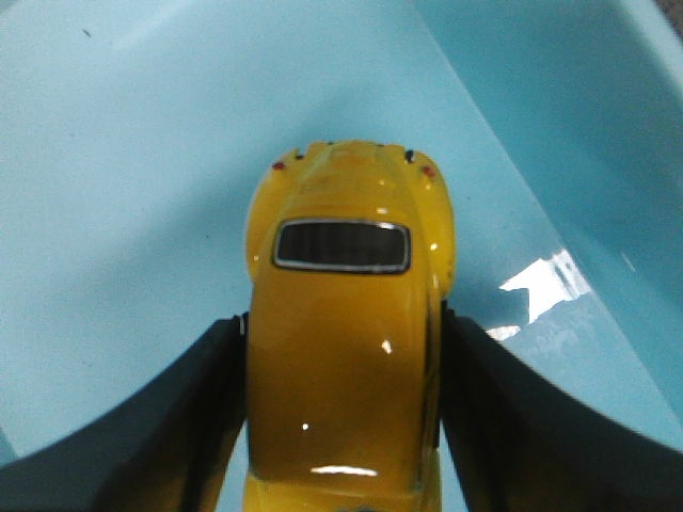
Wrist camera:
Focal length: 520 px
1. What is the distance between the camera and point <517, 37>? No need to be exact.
Approximately 141 millimeters.
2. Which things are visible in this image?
A yellow toy car, dark gripper fingers, a light blue container-like surface
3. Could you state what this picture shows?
The picture shows a yellow-orange toy car between two dark gripper fingers, above a light blue surface.
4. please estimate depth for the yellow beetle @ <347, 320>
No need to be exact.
Approximately 100 millimeters.
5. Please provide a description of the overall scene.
A glossy yellow-orange toy car is seen from above, with dark gripper fingers on either side of it. Behind it is a smooth, light blue surface with a raised side toward the right. Bright reflections appear on both the car and the blue surface.
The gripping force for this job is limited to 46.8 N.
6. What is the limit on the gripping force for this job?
The gripping force is limited to 46.8 N.
